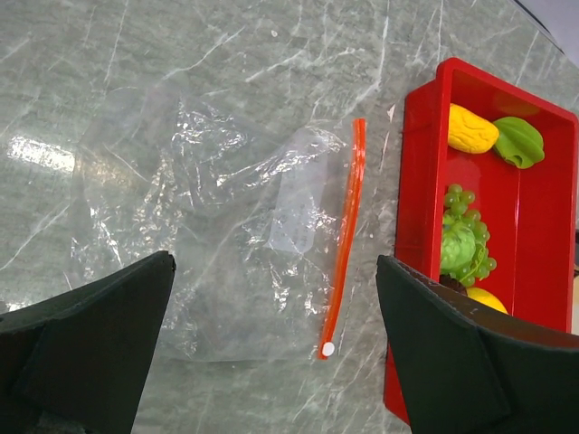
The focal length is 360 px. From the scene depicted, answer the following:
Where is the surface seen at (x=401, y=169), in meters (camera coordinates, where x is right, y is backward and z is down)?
(0.147, -0.458, -0.065)

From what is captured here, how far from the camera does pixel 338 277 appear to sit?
1.257 ft

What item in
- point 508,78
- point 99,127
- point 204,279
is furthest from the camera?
point 508,78

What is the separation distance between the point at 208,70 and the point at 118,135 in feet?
0.355

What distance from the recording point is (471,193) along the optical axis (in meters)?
0.473

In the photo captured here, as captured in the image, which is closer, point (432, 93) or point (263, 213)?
point (263, 213)

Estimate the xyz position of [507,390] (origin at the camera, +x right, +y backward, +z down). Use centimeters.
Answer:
(3.8, -6.0, 2.9)

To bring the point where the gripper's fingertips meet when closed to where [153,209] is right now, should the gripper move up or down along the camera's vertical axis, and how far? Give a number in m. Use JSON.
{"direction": "up", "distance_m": 0.027}

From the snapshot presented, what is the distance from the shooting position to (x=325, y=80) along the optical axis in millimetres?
410

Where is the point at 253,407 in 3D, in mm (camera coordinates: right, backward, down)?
(-36, -363, 194)

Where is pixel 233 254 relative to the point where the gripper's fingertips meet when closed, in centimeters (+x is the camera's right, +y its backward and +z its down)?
(-4.9, -20.7, 1.8)

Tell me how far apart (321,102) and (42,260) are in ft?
1.037

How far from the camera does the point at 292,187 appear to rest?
0.388m

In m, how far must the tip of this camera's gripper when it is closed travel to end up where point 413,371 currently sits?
0.068

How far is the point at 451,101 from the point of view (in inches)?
18.33

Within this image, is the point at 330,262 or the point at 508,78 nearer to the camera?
the point at 330,262

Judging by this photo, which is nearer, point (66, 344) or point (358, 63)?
point (66, 344)

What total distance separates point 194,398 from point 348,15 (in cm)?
45.9

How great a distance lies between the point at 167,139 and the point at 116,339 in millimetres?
260

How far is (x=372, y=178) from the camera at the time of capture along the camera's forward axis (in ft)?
1.440

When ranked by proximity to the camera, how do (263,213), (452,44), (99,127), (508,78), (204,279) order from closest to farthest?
(99,127) < (204,279) < (263,213) < (452,44) < (508,78)

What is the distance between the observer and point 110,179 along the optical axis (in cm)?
30.7

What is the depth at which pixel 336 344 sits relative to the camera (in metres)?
0.411

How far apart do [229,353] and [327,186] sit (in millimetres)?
208

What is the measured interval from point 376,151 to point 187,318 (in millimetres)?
294

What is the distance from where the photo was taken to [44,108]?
0.286 m

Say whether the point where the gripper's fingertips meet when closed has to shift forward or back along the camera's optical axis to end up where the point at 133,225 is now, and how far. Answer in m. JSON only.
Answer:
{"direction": "forward", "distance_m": 0.165}
